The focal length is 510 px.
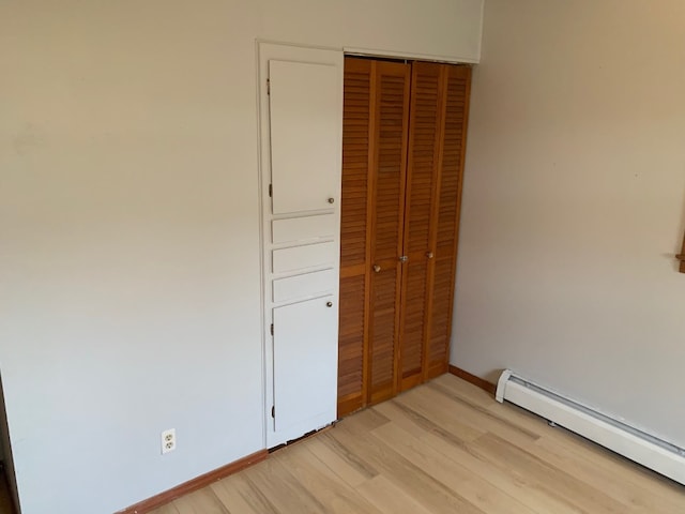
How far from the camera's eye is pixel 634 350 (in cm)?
245

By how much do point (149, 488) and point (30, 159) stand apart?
1.39 m

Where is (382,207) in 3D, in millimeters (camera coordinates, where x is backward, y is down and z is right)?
(-2693, -261, 211)

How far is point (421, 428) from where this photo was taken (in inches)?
109

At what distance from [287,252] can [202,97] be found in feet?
2.47

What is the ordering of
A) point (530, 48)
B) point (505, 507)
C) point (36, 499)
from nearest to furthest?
1. point (36, 499)
2. point (505, 507)
3. point (530, 48)

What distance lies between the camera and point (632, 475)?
2398 mm

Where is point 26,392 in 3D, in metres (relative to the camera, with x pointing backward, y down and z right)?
(-1.76, 0.47, -1.09)

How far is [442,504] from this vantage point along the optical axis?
2221 mm

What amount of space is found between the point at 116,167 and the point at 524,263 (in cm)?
211

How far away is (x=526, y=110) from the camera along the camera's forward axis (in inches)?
107

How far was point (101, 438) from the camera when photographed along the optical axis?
6.44 feet

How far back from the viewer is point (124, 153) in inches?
71.2

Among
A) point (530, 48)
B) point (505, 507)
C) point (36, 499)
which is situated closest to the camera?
point (36, 499)

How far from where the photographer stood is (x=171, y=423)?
2143 mm

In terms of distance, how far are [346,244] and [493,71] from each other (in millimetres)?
1297

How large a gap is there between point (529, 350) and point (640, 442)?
69 cm

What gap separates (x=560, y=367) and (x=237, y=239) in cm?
185

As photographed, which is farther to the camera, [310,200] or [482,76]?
[482,76]

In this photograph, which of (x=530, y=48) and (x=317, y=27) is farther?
(x=530, y=48)

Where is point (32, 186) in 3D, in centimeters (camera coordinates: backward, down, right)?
(-165, -23, -100)

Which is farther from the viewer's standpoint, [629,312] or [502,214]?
[502,214]

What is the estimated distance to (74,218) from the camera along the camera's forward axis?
68.6 inches
